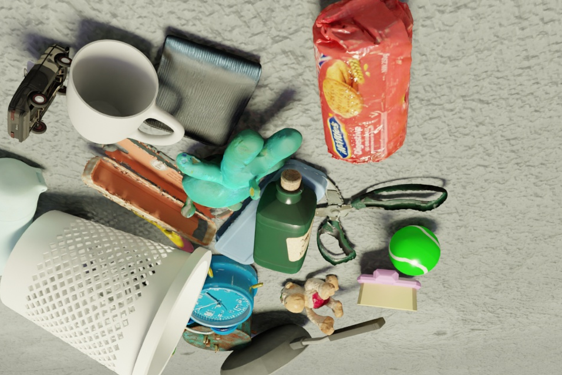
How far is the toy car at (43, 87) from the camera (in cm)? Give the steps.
Opposite edges: (67, 47), (17, 139)
Real size parallel to the image plane ≈ 9.0 cm
Size in the image = √((67 − 17)² + (139 − 47)²) = 105 px
Focal length ≈ 540 px
Depth = focal length × real size / size in the image = 540 × 9.0 / 105 = 46.3 cm
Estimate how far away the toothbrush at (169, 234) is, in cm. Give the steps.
Opposite edges: (134, 213), (195, 248)
Real size parallel to the image plane ≈ 9.3 cm
Size in the image = √((195 − 134)² + (248 − 213)²) = 70 px
Depth = focal length × real size / size in the image = 540 × 9.3 / 70 = 71.7 cm
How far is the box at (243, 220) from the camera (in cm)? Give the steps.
Opposite edges: (222, 254), (315, 168)
Real size parallel to the image plane ≈ 16.0 cm
Size in the image = √((315 − 222)² + (254 − 168)²) = 127 px
Depth = focal length × real size / size in the image = 540 × 16.0 / 127 = 68.0 cm
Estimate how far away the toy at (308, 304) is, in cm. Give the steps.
Opposite edges: (281, 302), (341, 302)
Real size parallel to the image plane ≈ 9.3 cm
Size in the image = 341 − 281 = 60 px
Depth = focal length × real size / size in the image = 540 × 9.3 / 60 = 83.7 cm
